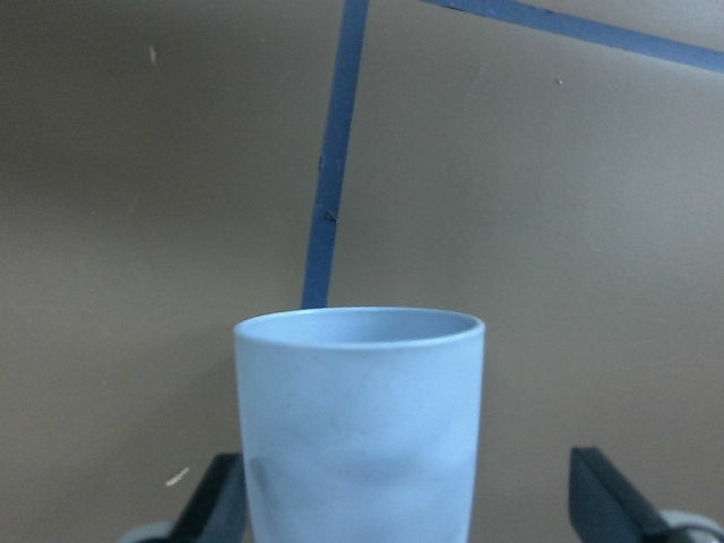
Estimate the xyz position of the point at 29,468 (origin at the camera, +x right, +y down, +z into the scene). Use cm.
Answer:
(-12.1, 7.1, 18.9)

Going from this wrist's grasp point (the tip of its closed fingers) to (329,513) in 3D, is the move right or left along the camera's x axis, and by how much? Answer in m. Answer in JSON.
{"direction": "left", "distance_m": 0.021}

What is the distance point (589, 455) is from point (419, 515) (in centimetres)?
4.8

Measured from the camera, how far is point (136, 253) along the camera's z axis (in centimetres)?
19.8

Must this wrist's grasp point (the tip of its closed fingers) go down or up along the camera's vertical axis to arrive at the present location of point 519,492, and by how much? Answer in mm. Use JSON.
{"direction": "down", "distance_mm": 35}

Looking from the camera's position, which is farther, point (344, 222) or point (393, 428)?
point (344, 222)

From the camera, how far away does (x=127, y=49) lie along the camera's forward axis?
0.656ft

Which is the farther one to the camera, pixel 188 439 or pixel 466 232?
pixel 466 232

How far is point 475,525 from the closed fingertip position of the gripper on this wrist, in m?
0.08

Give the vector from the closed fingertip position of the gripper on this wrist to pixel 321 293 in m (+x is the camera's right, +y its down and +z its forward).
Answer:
(-0.029, -0.050, 0.049)

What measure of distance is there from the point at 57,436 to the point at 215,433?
5.6cm

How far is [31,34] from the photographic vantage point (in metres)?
0.19

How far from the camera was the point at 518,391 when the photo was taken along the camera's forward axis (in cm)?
22.3

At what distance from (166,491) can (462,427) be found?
0.388 ft

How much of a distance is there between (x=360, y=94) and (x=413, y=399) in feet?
0.43

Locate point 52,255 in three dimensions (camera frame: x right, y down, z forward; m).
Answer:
(-0.114, -0.007, 0.193)

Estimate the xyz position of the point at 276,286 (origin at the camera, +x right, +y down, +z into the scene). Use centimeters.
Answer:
(-3.4, 0.5, 20.7)

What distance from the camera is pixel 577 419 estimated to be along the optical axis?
0.744 feet

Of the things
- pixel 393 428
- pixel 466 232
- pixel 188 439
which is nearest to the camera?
pixel 393 428

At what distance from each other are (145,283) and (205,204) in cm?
3.7

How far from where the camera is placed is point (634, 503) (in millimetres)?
114

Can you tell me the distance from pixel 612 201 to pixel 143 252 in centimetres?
19.9

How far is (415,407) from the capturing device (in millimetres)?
138

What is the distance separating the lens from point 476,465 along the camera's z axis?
218 millimetres

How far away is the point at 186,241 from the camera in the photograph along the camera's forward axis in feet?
0.66

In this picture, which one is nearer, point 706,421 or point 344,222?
point 344,222

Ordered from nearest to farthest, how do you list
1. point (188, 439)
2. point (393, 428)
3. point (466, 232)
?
point (393, 428) < point (188, 439) < point (466, 232)
